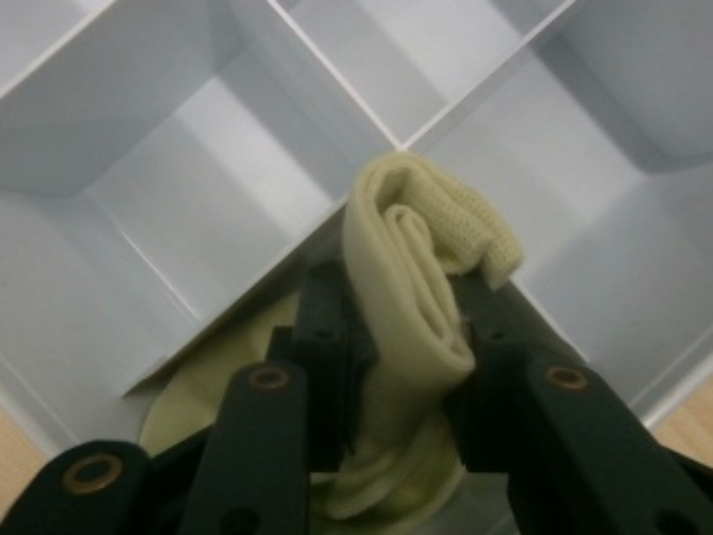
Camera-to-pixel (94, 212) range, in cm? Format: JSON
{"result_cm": 14.7}
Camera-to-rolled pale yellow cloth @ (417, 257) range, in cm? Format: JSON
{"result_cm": 8.8}
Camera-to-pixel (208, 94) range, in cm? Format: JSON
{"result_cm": 15.0}
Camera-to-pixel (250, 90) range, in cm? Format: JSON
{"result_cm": 15.0}
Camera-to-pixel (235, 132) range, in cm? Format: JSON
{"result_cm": 15.1}
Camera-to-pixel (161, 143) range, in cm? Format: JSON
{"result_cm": 15.0}
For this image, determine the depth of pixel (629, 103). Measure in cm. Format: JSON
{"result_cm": 15.0}
